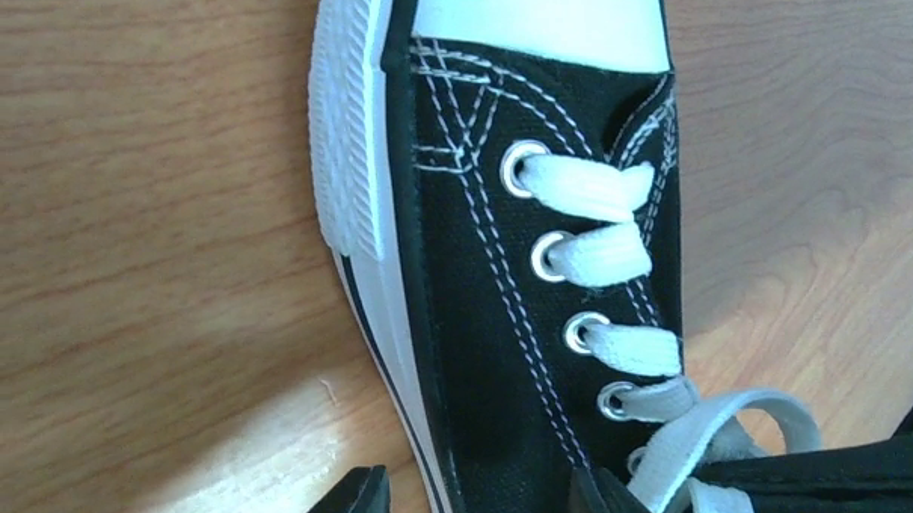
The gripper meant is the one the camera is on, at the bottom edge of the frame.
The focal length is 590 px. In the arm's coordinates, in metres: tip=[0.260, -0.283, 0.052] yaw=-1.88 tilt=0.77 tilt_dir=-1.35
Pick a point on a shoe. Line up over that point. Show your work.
Shoe: at (494, 110)
Where the gripper would land: (417, 470)
Gap right in the picture ≈ 0.004 m
Gap up in the picture ≈ 0.063 m
Picture right, in the arm's axes = (cos(yaw), sin(yaw)) = (cos(-1.88), sin(-1.88)) = (-0.304, -0.953)
Picture up, in the arm's axes = (-sin(yaw), cos(yaw)) = (0.953, -0.304)
Move = gap right × picture right + gap up × picture up = 0.004 × (-0.304, -0.953) + 0.063 × (0.953, -0.304) = (0.059, -0.023) m
Goal = tip + move = (0.260, -0.283) + (0.059, -0.023) = (0.319, -0.306) m
Distance to move = √(0.059² + (-0.023)²) = 0.063 m
Lined up before moving (within 0.02 m)? 0.063 ≥ 0.02, so no
